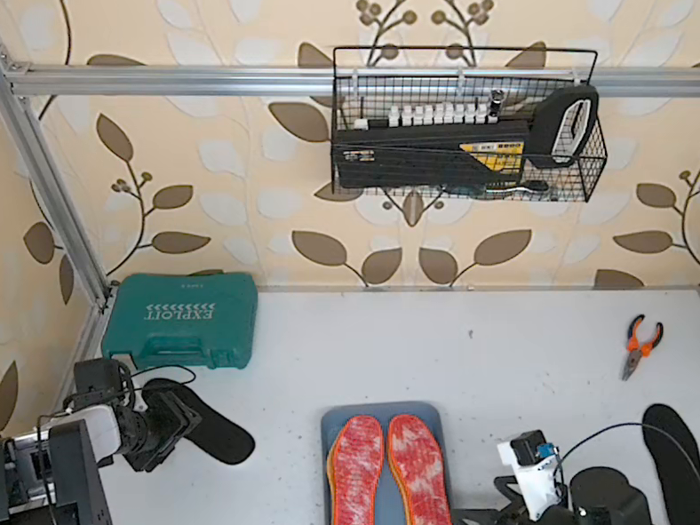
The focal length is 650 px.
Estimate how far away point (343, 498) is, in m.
0.931
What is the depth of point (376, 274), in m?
1.239
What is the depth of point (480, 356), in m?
1.121
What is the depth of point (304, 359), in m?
1.130
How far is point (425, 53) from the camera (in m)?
0.920
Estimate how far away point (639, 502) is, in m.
0.613
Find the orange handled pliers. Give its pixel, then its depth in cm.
(636, 348), 113.1 cm
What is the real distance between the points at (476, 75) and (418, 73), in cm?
8.1
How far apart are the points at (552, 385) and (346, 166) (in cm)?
51.0
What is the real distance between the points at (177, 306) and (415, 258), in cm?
43.7
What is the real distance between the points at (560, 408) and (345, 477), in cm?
37.9
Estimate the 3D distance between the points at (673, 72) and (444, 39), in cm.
33.2
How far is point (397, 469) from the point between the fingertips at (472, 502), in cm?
17.9
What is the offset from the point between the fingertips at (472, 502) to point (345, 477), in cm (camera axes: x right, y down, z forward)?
-16.3, -0.5, 13.8
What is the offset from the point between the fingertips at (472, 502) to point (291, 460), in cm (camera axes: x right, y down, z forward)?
-24.7, -2.0, 19.5
